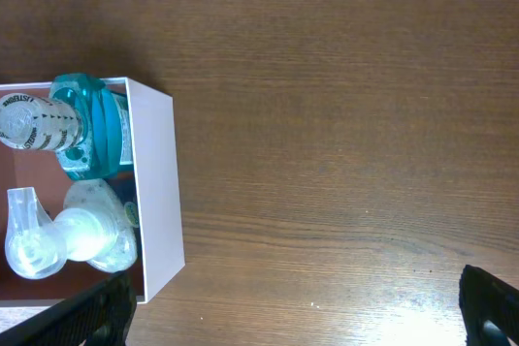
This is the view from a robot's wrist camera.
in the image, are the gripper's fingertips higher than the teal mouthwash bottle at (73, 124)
No.

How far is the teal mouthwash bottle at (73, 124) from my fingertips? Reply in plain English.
From the end effector fingertips to the teal mouthwash bottle at (73, 124) it is 18.4 cm.

